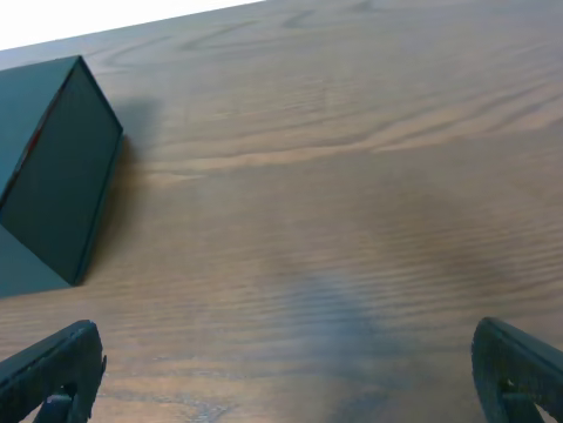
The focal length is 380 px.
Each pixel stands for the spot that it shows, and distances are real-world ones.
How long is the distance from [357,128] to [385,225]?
108mm

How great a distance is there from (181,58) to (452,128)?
33.1 centimetres

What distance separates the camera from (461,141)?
11.99 inches

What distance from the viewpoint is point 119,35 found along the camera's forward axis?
54.5 cm

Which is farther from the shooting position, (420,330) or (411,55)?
(411,55)

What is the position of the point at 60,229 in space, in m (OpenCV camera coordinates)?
(-0.152, 0.013, 0.260)

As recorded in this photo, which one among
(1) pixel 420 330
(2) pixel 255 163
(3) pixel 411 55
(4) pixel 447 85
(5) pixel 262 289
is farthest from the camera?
(3) pixel 411 55

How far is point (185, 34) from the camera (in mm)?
510

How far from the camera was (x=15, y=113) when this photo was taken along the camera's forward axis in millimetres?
269

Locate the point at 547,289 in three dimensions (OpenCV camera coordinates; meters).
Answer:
(0.153, 0.045, 0.218)

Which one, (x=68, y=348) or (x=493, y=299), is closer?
(x=68, y=348)

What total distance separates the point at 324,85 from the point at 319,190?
5.70 inches

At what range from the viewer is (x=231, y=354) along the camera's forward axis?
22.2 centimetres

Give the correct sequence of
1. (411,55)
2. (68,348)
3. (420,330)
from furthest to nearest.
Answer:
1. (411,55)
2. (420,330)
3. (68,348)

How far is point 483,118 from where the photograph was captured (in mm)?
318

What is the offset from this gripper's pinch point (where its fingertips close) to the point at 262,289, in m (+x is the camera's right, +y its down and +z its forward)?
(-0.012, 0.016, 0.151)

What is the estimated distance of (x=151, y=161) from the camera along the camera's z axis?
0.348 m

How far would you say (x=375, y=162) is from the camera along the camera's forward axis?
30.3 centimetres

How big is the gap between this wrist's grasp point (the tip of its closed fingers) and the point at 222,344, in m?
0.143

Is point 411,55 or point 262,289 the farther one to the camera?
point 411,55

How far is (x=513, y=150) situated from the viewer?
0.950 ft

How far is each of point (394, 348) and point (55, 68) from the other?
0.328m

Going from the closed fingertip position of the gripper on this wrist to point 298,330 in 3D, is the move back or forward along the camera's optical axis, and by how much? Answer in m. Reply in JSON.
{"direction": "forward", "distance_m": 0.130}

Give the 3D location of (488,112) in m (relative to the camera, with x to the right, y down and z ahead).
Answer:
(0.176, -0.084, 0.321)

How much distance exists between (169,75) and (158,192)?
0.193 metres

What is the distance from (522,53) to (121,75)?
44.3cm

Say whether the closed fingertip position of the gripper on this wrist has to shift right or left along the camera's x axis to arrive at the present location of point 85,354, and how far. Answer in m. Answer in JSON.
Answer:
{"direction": "left", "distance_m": 0.046}
